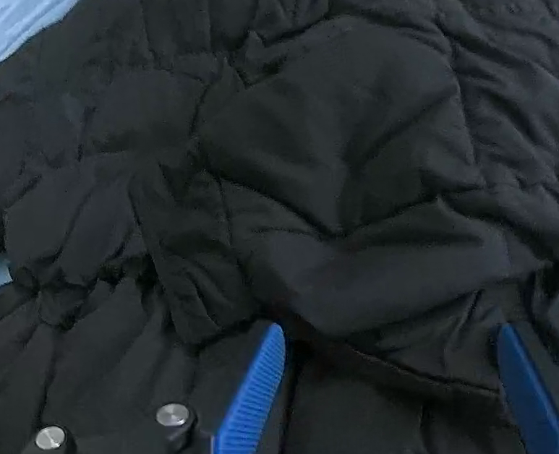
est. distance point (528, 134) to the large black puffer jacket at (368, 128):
3 inches.
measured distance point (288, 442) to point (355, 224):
4 inches.
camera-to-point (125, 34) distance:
14 inches.
